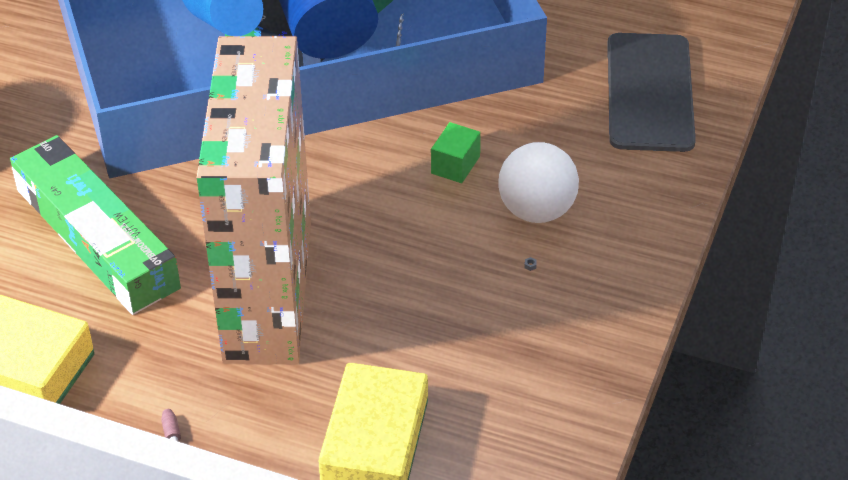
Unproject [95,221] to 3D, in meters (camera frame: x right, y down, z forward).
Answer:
(-0.266, -0.015, 1.384)

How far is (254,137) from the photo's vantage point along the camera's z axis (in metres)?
1.213

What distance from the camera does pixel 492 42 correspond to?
1506 millimetres

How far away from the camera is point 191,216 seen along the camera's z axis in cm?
144.2

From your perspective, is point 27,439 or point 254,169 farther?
point 254,169

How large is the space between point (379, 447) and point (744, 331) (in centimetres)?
123.4

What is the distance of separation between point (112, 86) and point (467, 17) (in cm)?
33.9

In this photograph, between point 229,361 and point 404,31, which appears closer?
point 229,361

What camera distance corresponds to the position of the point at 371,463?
1.222 meters

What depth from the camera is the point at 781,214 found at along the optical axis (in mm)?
2197

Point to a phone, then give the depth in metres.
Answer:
(650, 92), 1.537 metres

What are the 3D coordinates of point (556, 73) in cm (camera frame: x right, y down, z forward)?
(12.1, -15.3, 156.9)

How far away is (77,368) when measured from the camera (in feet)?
4.309

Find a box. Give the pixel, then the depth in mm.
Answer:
[256, 199], 1200 mm

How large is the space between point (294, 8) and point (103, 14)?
0.248 m

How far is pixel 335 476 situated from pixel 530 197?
300 mm

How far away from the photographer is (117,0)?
5.392 feet

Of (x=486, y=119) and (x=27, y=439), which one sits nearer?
(x=27, y=439)

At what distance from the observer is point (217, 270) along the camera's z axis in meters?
1.253
